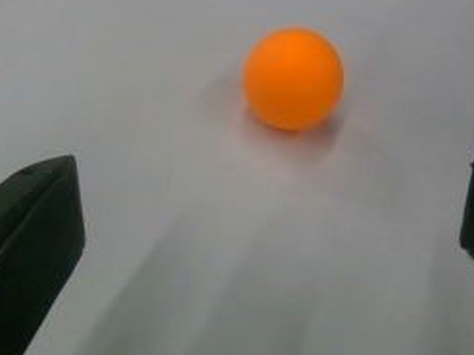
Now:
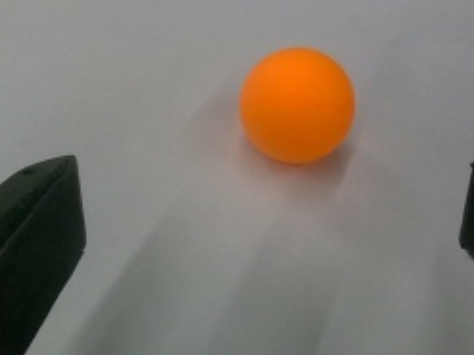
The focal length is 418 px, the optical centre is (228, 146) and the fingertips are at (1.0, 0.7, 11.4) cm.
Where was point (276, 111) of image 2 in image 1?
[275, 81]
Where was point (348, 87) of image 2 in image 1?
[338, 63]
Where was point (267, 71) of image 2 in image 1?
[267, 49]
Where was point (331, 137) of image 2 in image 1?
[322, 107]
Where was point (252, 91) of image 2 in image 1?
[254, 67]
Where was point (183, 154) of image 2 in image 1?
[191, 126]
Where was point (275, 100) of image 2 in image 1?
[274, 72]
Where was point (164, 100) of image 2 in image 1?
[173, 81]
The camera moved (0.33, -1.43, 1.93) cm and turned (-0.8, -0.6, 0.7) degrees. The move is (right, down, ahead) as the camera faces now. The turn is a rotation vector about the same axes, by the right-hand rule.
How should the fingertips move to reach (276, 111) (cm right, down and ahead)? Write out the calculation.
Same point in image 1: (275, 81)
Lens distortion: small
With the camera's turn undone = (275, 81) rotated by (0.8, 0.6, -0.7) degrees = (279, 74)
Disparity in y = 74 − 111 = -37 px
Pixels from centre = 74 − 146 = -72 px
Depth = (focal length × move down − pixels from centre × move ahead) / disparity = (418 × (-1.43) − (-72) × 1.93) / (-37) = (-597.74 − (-138.96)) / (-37) = -458.78 / (-37) = 12.4 cm
Right of the camera = (x − centre x) × depth / focal length = (276 − 228) × 12.4 / 418 = 1.4 cm
Down from the camera = (y − centre y) × depth / focal length = (111 − 146) × 12.4 / 418 = -1.0 cm
Offset = (right, down, depth) − fingertips = (1.4, -1.0, 12.4) − (1.0, 0.7, 11.4) = (0.4, -1.7, 1.0) cm
Between the fingers? no
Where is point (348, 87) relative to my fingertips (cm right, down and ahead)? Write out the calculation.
Same point in image 1: (338, 63)
Lens distortion: small
With the camera's turn undone = (338, 63) rotated by (0.8, 0.6, -0.7) degrees = (342, 55)
Disparity in y = 55 − 87 = -32 px
Pixels from centre = 55 − 146 = -91 px
Depth = (focal length × move down − pixels from centre × move ahead) / disparity = (418 × (-1.43) − (-91) × 1.93) / (-32) = (-597.74 − (-175.63)) / (-32) = -422.11 / (-32) = 13.2 cm
Right of the camera = (x − centre x) × depth / focal length = (348 − 228) × 13.2 / 418 = 3.8 cm
Down from the camera = (y − centre y) × depth / focal length = (87 − 146) × 13.2 / 418 = -1.9 cm
Offset = (right, down, depth) − fingertips = (3.8, -1.9, 13.2) − (1.0, 0.7, 11.4) = (2.8, -2.6, 1.8) cm
Between the fingers? no
